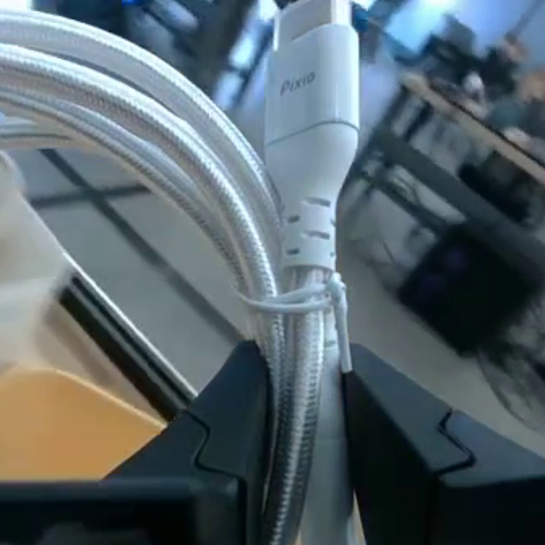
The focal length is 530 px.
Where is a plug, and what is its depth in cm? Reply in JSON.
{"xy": [313, 64], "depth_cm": 10.0}
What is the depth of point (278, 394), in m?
0.091
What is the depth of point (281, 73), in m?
0.104
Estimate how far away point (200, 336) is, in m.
1.777
